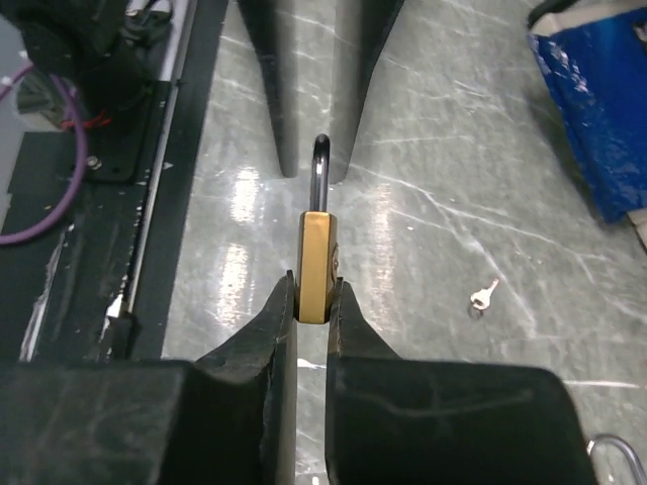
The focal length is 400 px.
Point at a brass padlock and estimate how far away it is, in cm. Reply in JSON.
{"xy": [317, 265], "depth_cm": 12.2}
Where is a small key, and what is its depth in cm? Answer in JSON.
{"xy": [479, 298], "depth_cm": 34.3}
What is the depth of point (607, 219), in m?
0.348
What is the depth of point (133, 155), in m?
0.369
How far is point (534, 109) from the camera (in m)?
0.402
